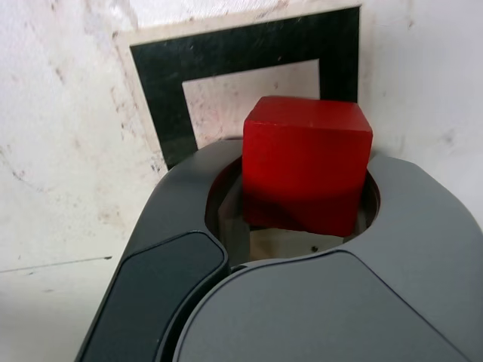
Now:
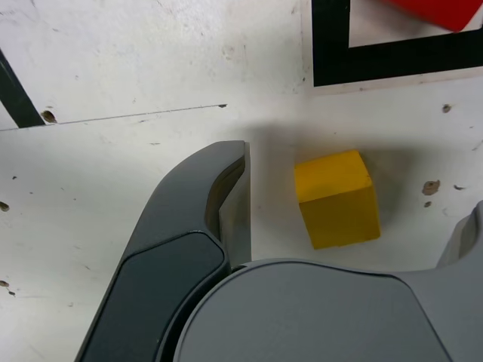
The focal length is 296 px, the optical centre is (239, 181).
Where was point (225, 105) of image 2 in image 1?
[110, 257]
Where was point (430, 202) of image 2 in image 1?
hidden
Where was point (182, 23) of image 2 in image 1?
[54, 198]
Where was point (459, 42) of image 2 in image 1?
hidden
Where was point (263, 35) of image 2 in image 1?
[133, 205]
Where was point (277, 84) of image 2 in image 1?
hidden
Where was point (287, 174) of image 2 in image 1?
hidden
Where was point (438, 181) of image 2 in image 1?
hidden
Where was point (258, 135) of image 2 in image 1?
hidden
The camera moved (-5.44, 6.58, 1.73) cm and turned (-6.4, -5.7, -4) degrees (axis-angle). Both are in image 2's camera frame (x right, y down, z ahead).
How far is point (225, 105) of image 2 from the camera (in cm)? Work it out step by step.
In image 1: (110, 257)
Lens distortion: small
With the camera's turn undone = (110, 257) rotated by (6.4, 5.7, 4) degrees = (142, 213)
Shift in y = 213 - 105 = 108 px
Pixels from centre = 213 - 181 = 32 px
Depth = (focal length * move down - pixels from centre * move ahead) / shift = (296 * 6.58 - 32 * 1.73) / 108 = (1947.68 - 55.36) / 108 = 1892.32 / 108 = 17.5 cm
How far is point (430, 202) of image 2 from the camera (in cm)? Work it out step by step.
In image 1: hidden, so can't triangulate
Estimated depth ~ 19.9 cm
